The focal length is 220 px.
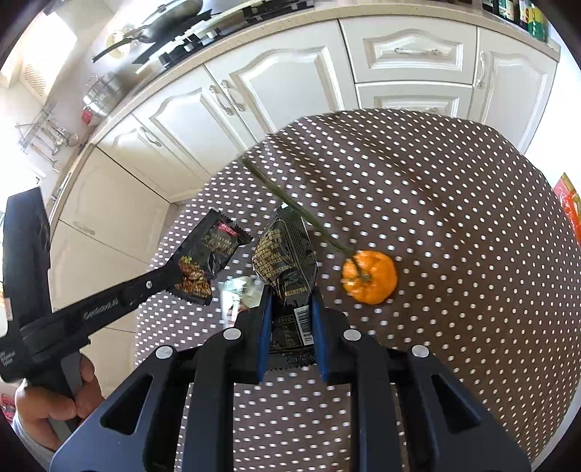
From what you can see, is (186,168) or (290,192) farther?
(186,168)

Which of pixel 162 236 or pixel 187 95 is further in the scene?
pixel 162 236

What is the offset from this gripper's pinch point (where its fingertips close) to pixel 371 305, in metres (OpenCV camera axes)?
(0.060, 0.015, 0.025)

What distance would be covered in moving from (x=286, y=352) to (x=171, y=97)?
2.673 ft

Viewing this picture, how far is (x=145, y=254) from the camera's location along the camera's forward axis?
3.589 ft

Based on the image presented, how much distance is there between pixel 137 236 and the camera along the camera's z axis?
3.420 ft

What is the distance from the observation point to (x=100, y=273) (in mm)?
794

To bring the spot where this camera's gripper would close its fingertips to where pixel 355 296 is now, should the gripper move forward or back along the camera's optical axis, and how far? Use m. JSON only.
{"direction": "forward", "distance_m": 0.024}

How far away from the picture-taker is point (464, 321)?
12.0 centimetres

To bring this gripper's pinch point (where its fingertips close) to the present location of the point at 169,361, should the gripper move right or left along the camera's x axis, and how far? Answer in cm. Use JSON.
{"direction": "left", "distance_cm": 4.1}

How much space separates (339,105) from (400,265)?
62.6 cm

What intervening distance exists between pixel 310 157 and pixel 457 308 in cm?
19.8

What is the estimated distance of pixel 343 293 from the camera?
0.165 m

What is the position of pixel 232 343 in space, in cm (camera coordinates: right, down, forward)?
(-2.1, 3.9, 7.2)

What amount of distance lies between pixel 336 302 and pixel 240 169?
0.190 metres

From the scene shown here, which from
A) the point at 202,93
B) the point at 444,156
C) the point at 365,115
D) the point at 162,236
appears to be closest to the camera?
the point at 444,156

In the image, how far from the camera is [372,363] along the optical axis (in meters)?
0.060

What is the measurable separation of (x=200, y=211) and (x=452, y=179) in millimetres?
279

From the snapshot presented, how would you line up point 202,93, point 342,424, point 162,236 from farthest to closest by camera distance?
point 162,236 > point 202,93 > point 342,424

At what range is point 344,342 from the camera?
0.241 ft

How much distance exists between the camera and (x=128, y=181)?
3.179ft

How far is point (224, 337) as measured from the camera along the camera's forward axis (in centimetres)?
7.6

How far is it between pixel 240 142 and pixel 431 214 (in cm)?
79.0

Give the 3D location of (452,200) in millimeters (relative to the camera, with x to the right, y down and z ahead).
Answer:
(143, -30, 156)

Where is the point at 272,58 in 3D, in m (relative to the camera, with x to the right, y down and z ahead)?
(-0.048, -0.480, 0.464)

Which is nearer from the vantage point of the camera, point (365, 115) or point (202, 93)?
point (365, 115)

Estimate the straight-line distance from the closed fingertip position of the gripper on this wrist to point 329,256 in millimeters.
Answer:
63
